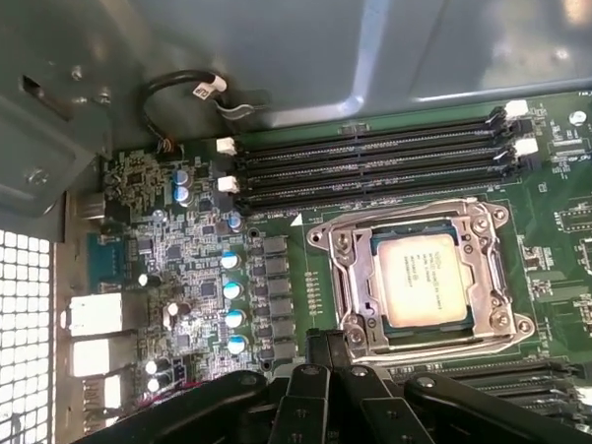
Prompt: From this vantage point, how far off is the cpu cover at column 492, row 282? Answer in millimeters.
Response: The cpu cover at column 492, row 282 has a depth from the camera of 185mm.

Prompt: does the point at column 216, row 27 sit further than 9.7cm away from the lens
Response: yes

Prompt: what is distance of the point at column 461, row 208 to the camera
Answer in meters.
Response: From where the picture was taken, the point at column 461, row 208 is about 0.19m away.

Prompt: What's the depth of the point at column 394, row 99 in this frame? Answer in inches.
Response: The range from the camera to the point at column 394, row 99 is 8in.

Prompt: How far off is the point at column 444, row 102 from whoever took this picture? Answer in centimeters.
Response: In this image, the depth of the point at column 444, row 102 is roughly 21cm.

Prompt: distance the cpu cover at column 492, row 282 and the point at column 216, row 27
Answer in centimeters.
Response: Going straight from the cpu cover at column 492, row 282 to the point at column 216, row 27 covers 16cm.

